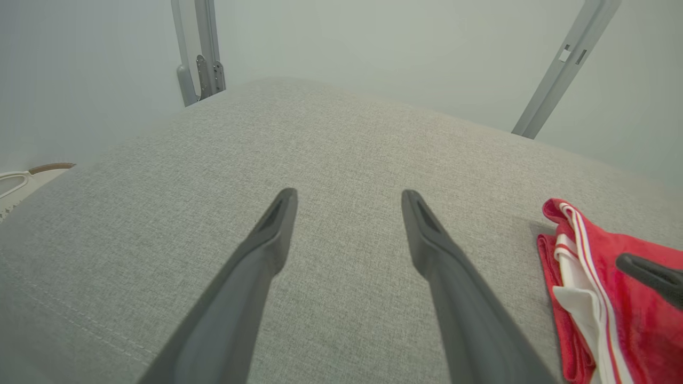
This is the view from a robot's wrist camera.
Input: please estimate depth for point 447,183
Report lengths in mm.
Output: 285 millimeters or so.
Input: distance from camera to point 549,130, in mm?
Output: 722 millimeters.
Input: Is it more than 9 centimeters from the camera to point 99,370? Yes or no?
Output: yes
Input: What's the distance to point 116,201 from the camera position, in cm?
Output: The depth is 22.4 centimeters.
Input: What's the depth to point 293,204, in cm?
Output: Its depth is about 9.7 centimeters.
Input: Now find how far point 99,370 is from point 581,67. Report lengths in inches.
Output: 38.1 inches
